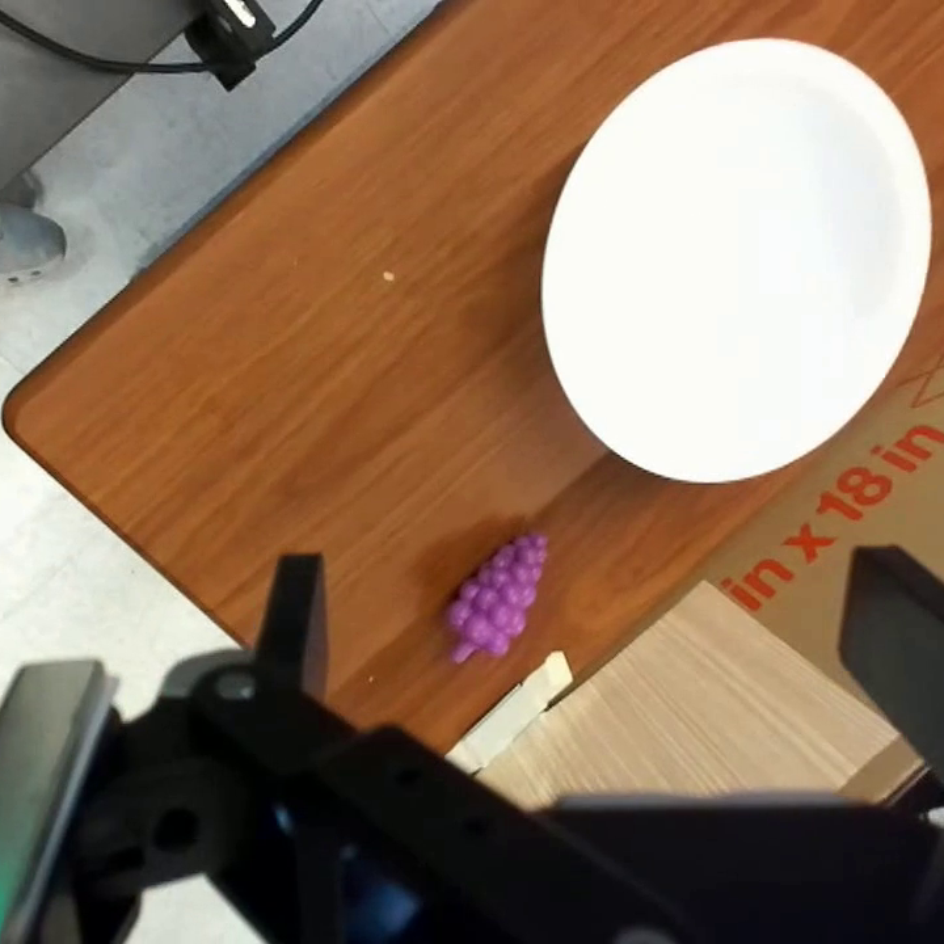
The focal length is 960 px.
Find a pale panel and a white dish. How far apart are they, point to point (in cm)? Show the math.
Pale panel: at (700, 707), depth ≈ 54.1 cm
White dish: at (740, 262), depth ≈ 53.3 cm
Difference across the image ≈ 24.9 cm
Depth difference = 54.1 - 53.3 = 0.8 cm
Distance = sqrt(difference across the image^2 + depth difference^2) = sqrt(24.9^2 + 0.8^2) = 24.9 cm
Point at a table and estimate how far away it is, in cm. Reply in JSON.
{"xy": [320, 367], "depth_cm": 49.7}
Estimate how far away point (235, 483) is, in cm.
50.3
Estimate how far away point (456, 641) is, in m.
0.572
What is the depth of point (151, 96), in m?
1.062
